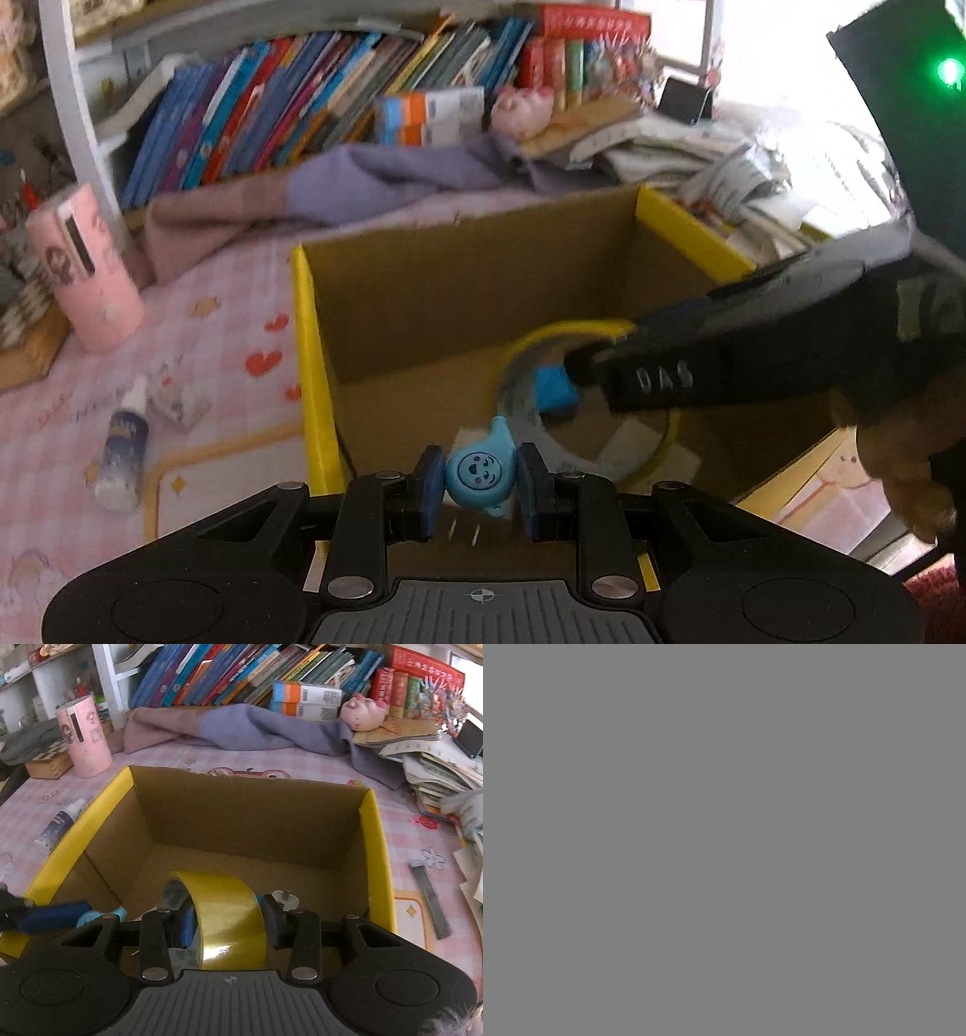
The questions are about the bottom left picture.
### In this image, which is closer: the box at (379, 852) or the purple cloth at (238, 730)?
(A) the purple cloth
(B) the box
B

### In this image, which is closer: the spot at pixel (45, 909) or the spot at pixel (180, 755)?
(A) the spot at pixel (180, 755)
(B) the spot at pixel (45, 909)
B

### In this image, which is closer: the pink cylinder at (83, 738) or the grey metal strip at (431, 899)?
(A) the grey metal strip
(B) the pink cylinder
A

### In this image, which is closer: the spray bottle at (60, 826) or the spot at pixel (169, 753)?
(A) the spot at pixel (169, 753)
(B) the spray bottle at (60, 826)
B

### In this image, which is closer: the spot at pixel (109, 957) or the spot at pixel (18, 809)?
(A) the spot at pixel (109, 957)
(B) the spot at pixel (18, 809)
A

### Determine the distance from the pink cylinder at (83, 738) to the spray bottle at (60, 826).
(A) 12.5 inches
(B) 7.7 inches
B

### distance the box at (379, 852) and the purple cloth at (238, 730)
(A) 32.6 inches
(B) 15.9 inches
B

